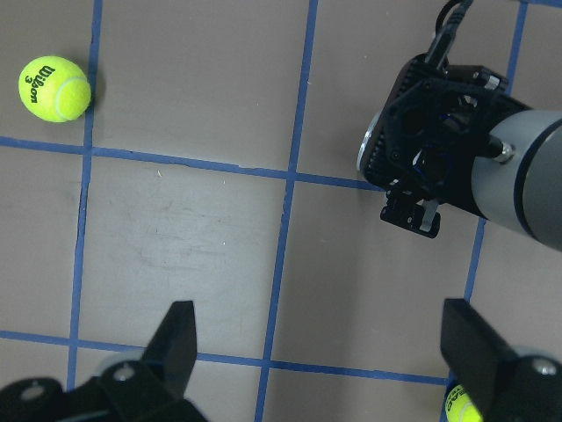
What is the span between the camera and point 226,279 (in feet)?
1.630

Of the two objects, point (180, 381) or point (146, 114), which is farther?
point (146, 114)

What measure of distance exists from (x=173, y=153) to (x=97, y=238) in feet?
0.446

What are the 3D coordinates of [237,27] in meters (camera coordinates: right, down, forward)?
(-0.057, -0.205, 0.464)

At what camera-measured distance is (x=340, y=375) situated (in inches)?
20.33

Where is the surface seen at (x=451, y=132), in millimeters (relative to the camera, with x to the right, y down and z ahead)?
(99, -47, 248)

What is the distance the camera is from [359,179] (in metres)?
0.488

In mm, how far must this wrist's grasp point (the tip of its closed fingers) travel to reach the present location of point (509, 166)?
130

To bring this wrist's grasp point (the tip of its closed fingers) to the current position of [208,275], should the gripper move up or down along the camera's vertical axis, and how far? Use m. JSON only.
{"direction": "down", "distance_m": 0.041}

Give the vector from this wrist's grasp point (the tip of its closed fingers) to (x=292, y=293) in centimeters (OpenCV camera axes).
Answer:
(-0.6, 6.3, 34.2)

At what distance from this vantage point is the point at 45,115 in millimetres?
423

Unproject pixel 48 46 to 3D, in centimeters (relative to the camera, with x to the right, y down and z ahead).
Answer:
(-26.9, -18.3, 45.9)

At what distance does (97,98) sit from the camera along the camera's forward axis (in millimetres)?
467

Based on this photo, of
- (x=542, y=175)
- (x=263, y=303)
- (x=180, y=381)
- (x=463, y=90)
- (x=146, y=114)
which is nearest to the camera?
(x=180, y=381)

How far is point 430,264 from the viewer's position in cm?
50.3

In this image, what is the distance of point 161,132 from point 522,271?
1.538 feet

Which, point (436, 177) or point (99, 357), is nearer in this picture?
point (436, 177)

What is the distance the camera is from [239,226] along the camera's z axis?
1.607 feet

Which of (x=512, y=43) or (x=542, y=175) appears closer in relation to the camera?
(x=542, y=175)

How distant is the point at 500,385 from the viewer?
0.343ft

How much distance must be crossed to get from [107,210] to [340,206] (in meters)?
0.275

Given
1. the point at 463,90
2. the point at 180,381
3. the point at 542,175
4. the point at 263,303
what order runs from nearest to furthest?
1. the point at 180,381
2. the point at 542,175
3. the point at 463,90
4. the point at 263,303

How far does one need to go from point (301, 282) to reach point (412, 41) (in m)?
0.311

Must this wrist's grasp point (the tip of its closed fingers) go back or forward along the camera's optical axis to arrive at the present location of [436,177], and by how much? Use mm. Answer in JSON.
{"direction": "forward", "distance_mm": 99}

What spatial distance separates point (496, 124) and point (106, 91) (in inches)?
16.07

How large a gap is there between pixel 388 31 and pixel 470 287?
0.322 m

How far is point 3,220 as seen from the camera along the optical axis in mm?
480
